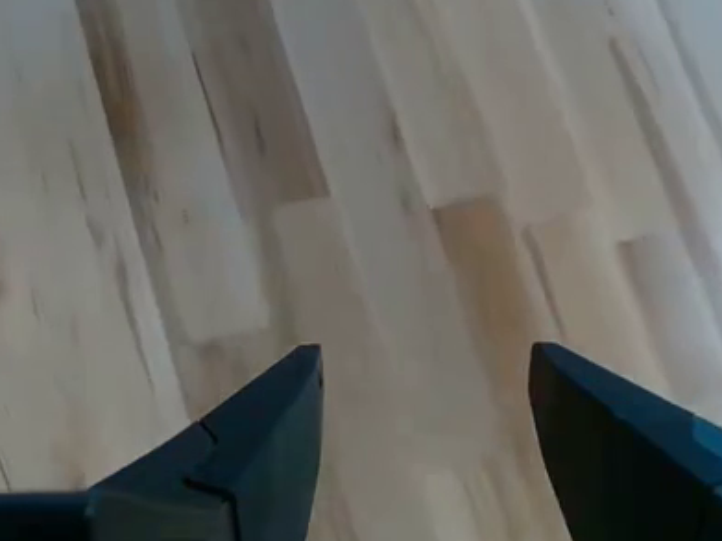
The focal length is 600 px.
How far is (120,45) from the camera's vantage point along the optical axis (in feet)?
0.90

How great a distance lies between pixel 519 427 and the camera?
0.28m

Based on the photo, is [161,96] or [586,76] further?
[586,76]

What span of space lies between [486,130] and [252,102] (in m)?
0.12

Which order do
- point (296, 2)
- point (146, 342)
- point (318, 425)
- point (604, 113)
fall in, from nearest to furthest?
point (318, 425)
point (146, 342)
point (296, 2)
point (604, 113)

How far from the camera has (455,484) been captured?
27.0 cm

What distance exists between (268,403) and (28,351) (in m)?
0.20

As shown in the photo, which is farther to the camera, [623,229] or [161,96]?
[623,229]

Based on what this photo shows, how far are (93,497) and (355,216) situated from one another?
24.9cm

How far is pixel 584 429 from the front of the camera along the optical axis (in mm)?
83

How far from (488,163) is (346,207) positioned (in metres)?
0.08

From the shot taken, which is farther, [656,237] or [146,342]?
[656,237]

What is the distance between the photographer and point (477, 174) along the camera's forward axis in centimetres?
29.9

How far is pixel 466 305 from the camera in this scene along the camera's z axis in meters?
0.29

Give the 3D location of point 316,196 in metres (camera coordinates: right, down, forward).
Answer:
(-0.020, -0.035, 0.280)

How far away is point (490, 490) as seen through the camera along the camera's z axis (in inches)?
10.76

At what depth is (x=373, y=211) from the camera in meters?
0.28

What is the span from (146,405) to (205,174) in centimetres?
10.3

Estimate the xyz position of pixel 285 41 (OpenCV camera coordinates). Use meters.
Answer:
(-0.036, -0.111, 0.290)

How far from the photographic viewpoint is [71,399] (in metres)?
0.24

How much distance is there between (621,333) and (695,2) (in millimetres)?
208

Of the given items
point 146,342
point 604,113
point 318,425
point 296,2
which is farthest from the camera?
point 604,113

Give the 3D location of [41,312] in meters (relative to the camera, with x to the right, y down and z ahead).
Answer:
(-0.131, 0.017, 0.248)
